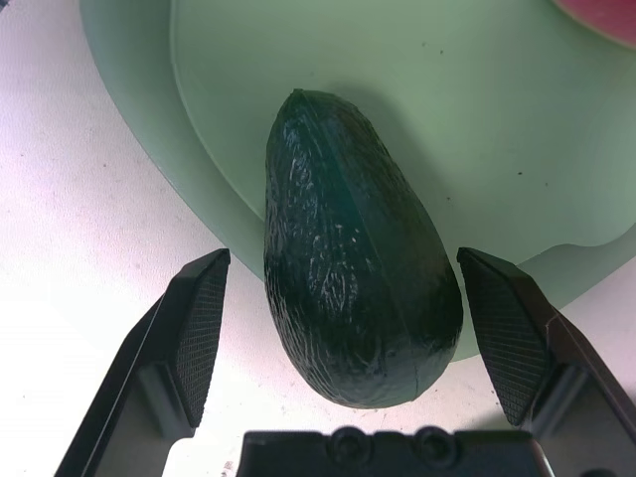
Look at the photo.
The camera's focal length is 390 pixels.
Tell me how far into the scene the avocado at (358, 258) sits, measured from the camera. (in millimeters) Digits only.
89
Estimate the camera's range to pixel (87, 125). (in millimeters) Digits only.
144
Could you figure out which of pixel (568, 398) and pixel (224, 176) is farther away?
pixel (224, 176)
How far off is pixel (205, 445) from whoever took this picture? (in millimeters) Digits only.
180
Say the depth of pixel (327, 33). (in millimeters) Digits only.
134
